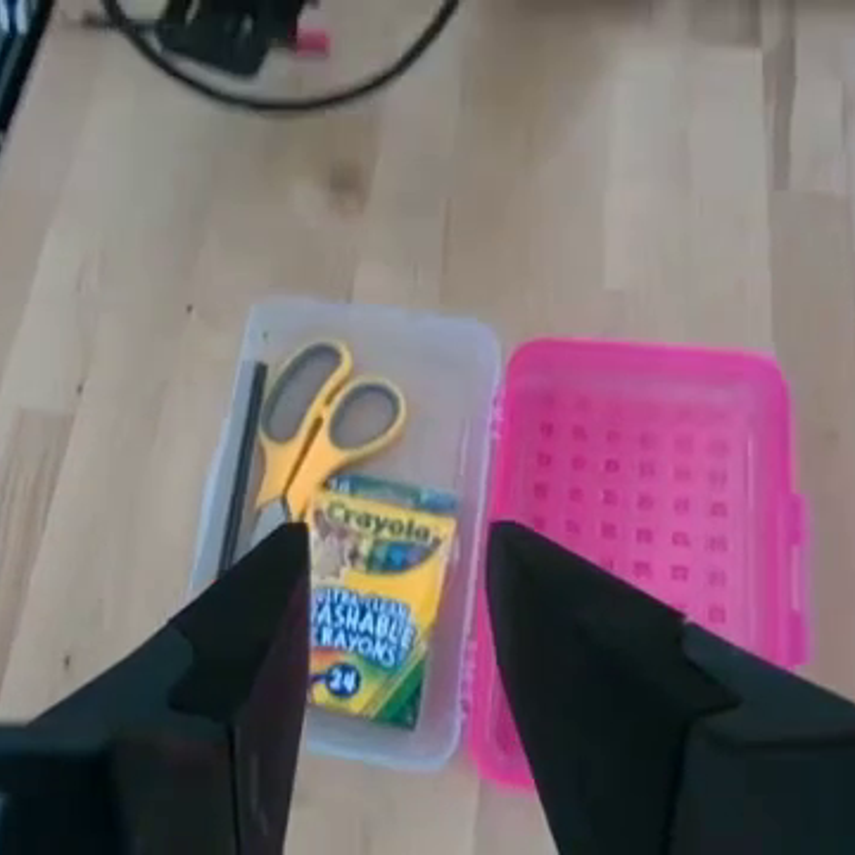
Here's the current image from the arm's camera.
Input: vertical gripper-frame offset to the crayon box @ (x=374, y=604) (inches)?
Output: 5.7 inches down
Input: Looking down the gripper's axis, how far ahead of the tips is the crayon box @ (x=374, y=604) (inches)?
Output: 8.1 inches
